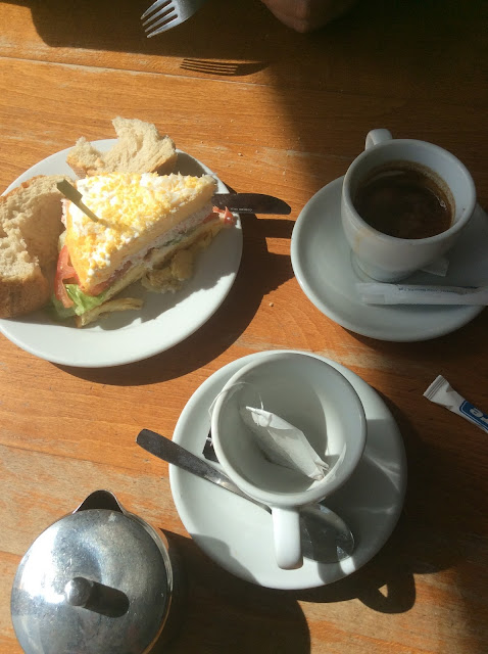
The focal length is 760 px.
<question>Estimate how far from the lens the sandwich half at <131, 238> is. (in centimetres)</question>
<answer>Depth: 52.2 cm.</answer>
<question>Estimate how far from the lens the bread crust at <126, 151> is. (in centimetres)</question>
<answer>Depth: 55.5 cm.</answer>
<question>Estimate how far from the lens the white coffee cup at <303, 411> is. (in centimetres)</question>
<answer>Depth: 42.7 cm.</answer>
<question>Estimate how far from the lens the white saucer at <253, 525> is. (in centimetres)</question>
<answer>Depth: 44.0 cm.</answer>
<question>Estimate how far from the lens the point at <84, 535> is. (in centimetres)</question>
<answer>Depth: 41.7 cm.</answer>
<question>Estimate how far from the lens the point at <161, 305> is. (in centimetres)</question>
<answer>Depth: 52.5 cm.</answer>
